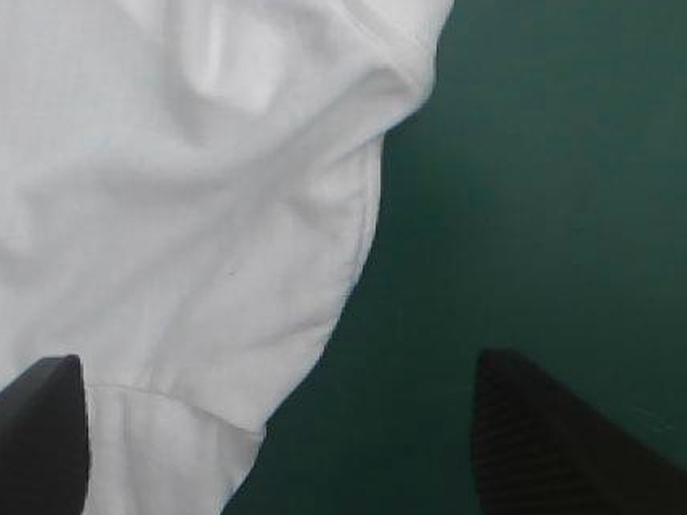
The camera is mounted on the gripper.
The horizontal offset in the image from the tool tip to the fabric at <76, 98> is 59 mm to the left.
For the fingertips to be even with the fabric at <76, 98>, the arm must advance 135 mm.
